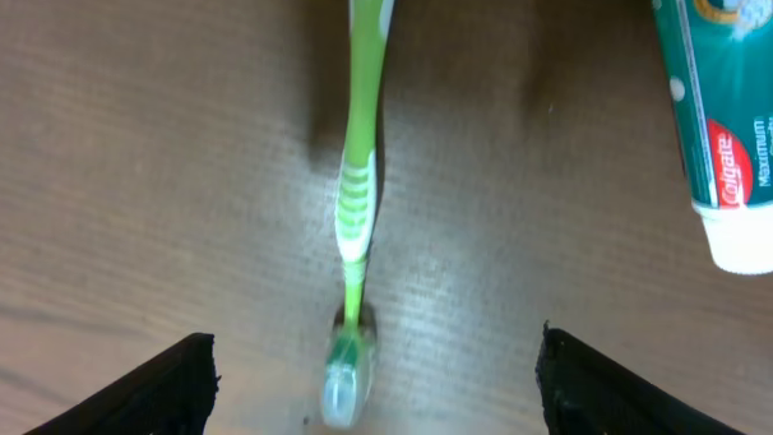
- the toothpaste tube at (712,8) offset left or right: Right by 7.9 centimetres.
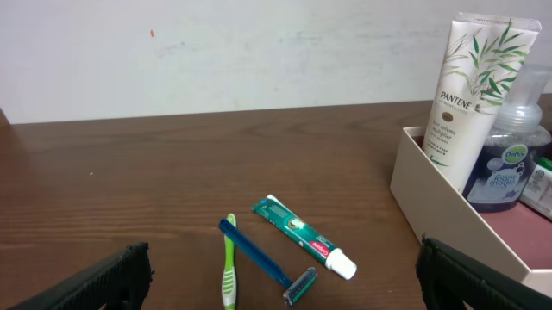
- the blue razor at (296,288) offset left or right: Right by 1.7 centimetres.
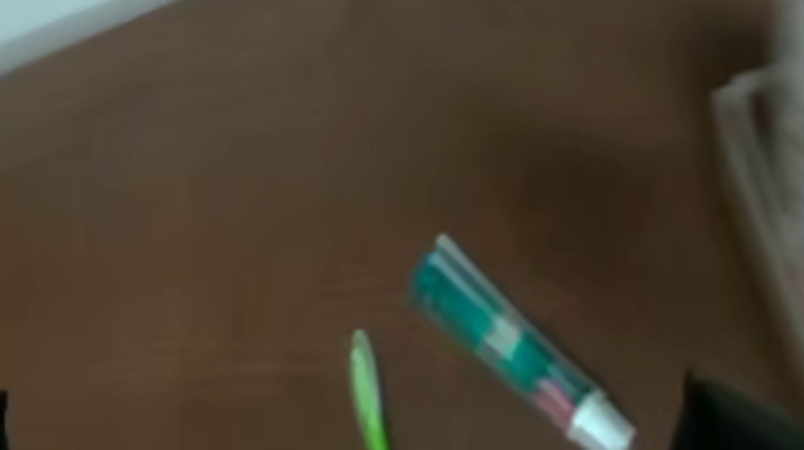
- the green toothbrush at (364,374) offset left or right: Right by 2.2 centimetres.
